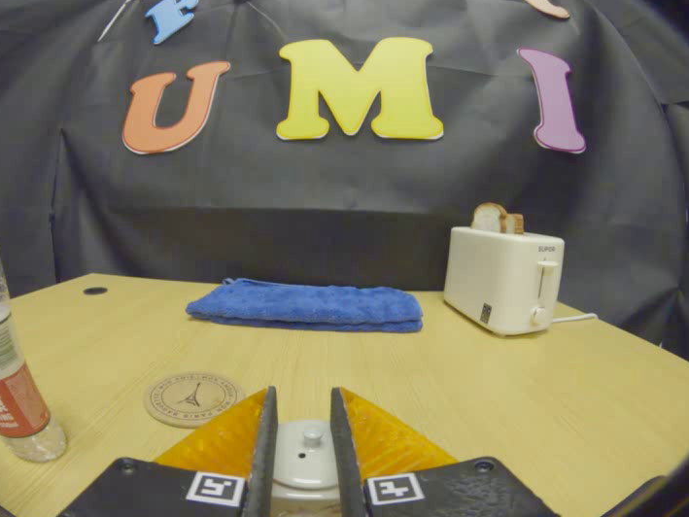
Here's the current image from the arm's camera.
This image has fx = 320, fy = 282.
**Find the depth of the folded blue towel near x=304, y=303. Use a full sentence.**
Along the camera's viewing axis, the folded blue towel near x=304, y=303 is 48.0cm out.

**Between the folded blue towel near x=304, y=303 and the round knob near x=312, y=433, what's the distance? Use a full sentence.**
The round knob near x=312, y=433 lies at a distance from the folded blue towel near x=304, y=303 of about 38.2cm.

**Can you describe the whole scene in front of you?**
I see a light wooden table with a folded blue towel, a white toaster holding bread, a coaster and a bottle at the left edge. A white lidded container sits between my gripper fingers. Behind the table hangs a dark cloth with large colourful letters on it.

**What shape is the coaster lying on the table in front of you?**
Round, like a flat disc

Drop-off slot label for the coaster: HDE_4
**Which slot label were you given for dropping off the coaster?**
HDE_4

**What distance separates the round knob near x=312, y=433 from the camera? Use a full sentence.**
The round knob near x=312, y=433 sits 10.1cm from the camera.

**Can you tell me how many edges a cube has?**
Twelve edges

